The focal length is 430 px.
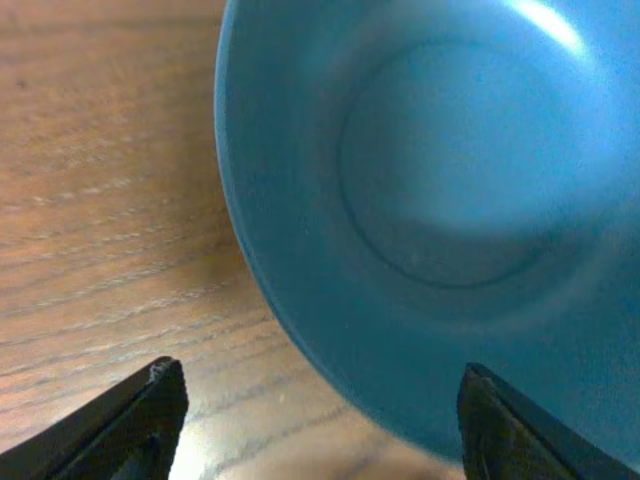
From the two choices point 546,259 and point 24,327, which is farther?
point 546,259

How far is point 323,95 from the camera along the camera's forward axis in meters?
0.155

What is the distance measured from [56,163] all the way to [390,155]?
0.115 metres

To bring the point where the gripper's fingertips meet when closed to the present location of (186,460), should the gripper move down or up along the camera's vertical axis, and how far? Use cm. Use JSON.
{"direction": "down", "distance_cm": 4.2}

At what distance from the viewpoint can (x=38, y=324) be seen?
0.141m

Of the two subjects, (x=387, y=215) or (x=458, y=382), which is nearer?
(x=458, y=382)

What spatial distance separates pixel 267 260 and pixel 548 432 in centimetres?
6.1

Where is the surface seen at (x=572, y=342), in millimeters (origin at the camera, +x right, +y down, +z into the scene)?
(84, 34, 144)

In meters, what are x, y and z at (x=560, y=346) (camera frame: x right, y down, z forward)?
(0.080, 0.035, 0.144)

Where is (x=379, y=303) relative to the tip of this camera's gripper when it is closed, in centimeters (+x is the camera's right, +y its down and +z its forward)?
(2.2, -1.2, 5.7)

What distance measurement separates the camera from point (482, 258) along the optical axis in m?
0.165

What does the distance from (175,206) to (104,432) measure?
0.299 feet

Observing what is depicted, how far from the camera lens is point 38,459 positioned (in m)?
0.060

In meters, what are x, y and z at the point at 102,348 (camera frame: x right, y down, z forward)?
(-0.073, 0.036, 0.144)

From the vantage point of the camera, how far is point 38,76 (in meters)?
0.140

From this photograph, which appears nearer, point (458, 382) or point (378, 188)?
point (458, 382)

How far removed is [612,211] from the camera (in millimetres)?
166

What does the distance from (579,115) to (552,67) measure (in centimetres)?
2.2

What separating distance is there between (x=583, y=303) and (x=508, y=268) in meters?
0.027

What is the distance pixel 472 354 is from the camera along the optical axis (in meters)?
0.147

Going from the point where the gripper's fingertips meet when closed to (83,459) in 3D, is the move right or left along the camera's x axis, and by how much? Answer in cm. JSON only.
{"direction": "left", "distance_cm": 3.3}

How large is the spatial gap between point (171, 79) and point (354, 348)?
10.8cm

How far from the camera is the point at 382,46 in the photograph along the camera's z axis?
0.159 metres

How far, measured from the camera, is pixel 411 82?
16.0 centimetres

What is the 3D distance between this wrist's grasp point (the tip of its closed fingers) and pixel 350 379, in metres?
0.009
